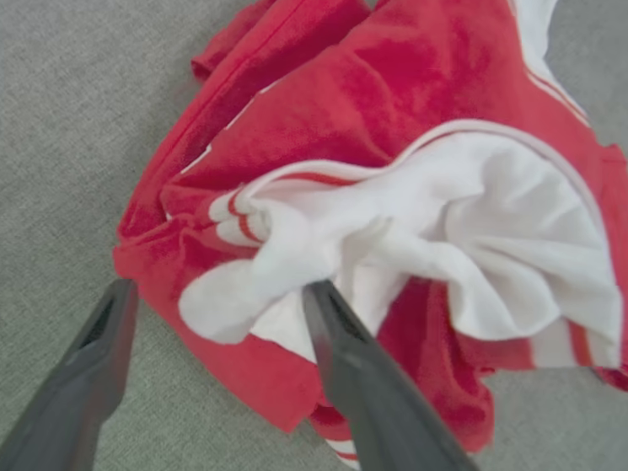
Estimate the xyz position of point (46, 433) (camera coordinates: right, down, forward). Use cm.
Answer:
(-4.1, 3.1, 5.7)

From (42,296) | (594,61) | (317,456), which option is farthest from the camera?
(594,61)

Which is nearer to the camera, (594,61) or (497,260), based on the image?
(497,260)

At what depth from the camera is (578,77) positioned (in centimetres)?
29.9

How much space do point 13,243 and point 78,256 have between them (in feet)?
0.081

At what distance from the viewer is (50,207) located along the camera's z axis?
144 millimetres

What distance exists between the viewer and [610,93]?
313 mm

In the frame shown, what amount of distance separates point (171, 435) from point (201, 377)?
0.024m

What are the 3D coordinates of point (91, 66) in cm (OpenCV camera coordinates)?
(-9.4, -7.3, 16.0)

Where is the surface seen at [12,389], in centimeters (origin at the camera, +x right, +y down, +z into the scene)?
(-10.7, 5.6, 13.0)

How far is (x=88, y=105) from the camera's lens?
0.157 m

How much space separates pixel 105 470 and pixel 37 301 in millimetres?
68

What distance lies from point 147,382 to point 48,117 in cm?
11.4

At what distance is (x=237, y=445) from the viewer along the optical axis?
0.164 metres

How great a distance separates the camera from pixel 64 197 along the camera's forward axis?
0.147 meters

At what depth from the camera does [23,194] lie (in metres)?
0.140

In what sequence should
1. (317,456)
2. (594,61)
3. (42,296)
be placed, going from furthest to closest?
(594,61) → (317,456) → (42,296)

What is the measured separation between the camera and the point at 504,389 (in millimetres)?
232

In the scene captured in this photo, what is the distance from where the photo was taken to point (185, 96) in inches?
6.91

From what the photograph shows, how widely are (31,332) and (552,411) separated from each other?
0.856 feet

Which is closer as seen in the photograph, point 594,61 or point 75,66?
point 75,66

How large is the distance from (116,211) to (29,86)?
6.4 centimetres

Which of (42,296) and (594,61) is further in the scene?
(594,61)
